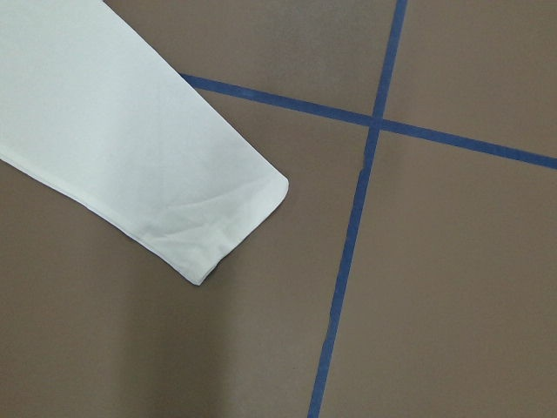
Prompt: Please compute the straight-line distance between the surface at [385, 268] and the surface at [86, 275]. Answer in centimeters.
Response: Around 26.8cm, point to point.

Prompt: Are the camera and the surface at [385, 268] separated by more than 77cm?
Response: No

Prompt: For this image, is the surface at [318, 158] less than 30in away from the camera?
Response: Yes

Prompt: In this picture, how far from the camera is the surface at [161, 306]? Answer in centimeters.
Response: 36.0cm from the camera.

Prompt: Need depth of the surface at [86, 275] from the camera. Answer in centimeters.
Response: Close to 35.8cm.

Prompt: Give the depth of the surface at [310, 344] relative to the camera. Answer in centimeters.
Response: About 36.3cm from the camera.

